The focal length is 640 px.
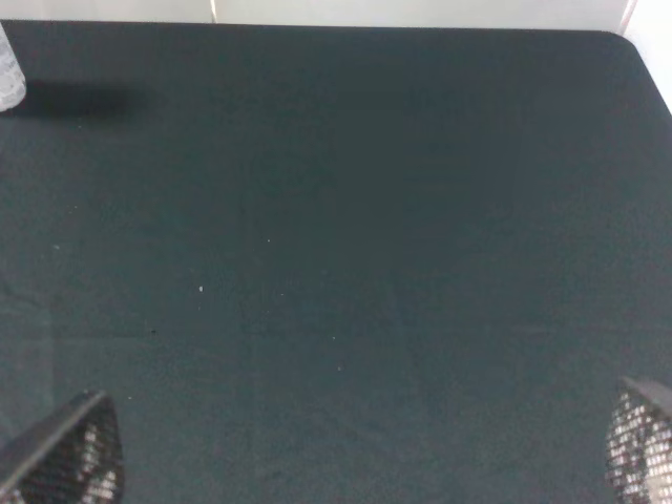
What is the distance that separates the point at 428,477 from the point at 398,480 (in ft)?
0.059

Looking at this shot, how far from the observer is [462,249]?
47.2cm

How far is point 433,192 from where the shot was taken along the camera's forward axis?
505 mm

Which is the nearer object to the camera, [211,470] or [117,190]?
[211,470]

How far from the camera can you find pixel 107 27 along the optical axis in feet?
1.976

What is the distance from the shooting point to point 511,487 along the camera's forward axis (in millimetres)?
369

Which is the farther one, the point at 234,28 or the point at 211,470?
the point at 234,28

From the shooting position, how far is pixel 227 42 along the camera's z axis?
60.2cm

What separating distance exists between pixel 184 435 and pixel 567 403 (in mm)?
235

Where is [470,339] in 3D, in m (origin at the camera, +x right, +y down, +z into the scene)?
(0.088, 0.058, 0.426)

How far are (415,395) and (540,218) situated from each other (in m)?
0.183

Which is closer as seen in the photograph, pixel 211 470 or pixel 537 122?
pixel 211 470

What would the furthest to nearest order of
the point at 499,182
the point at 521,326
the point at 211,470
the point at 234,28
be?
the point at 234,28 > the point at 499,182 > the point at 521,326 > the point at 211,470

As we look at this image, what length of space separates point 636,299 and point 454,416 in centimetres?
16.5

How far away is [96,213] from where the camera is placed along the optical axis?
474mm

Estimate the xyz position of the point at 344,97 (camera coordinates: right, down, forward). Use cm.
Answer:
(0.6, -13.8, 56.7)

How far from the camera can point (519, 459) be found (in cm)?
37.9

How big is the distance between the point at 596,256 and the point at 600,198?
0.195 feet

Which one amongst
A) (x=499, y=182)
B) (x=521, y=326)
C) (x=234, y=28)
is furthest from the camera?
(x=234, y=28)

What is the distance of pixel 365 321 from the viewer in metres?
0.430

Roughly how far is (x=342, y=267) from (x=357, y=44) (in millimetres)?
261

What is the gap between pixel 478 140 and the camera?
0.543 meters

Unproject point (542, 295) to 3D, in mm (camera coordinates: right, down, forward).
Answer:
(143, 30, 451)
